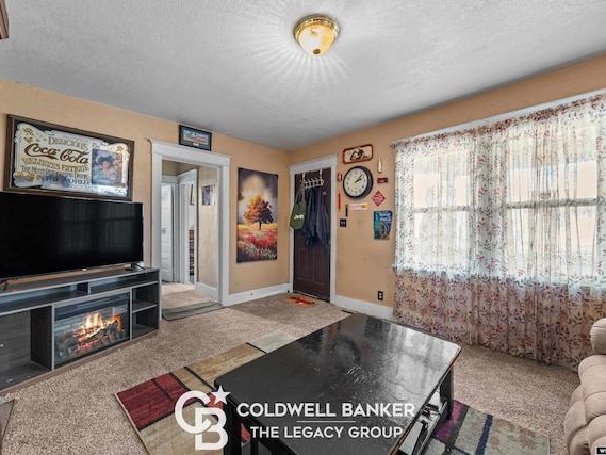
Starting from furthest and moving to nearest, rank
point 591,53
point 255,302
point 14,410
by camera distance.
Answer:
point 255,302, point 591,53, point 14,410

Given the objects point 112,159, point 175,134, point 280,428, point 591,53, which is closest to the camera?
point 280,428

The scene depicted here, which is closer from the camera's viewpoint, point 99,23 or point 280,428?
point 280,428

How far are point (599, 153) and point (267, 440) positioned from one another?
114 inches

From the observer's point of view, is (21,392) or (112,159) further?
(112,159)

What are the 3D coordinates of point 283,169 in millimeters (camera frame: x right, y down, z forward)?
(-341, -995, 4589)

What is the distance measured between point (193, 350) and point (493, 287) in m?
2.84

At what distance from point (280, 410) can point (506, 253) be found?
2.45 m

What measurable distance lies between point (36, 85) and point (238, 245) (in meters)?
2.68

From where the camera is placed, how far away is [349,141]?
147 inches

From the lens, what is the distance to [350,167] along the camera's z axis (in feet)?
12.2

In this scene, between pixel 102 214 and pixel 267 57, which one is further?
pixel 102 214

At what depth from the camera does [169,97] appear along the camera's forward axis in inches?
103

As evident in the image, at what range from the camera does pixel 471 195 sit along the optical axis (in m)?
2.64

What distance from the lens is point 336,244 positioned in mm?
3931

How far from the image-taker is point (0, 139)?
2.17 m

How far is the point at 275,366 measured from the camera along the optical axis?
4.31 ft

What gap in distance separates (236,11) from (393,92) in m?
1.63

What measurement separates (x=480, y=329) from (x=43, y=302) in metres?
3.75

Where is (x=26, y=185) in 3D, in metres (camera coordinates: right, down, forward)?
(-2.45, -0.37, 2.26)

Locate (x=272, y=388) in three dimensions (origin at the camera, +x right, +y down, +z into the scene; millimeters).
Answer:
(-136, 695, 1141)

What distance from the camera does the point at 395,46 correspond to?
1.92 meters

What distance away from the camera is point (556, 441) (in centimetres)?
147
